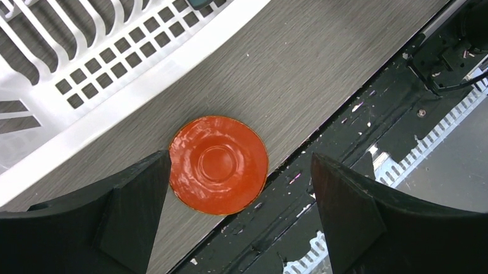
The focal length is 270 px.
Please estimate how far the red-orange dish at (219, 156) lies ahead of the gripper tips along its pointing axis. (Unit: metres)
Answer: Approximately 0.096 metres
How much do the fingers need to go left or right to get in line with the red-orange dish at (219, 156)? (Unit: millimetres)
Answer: Left by 26 millimetres
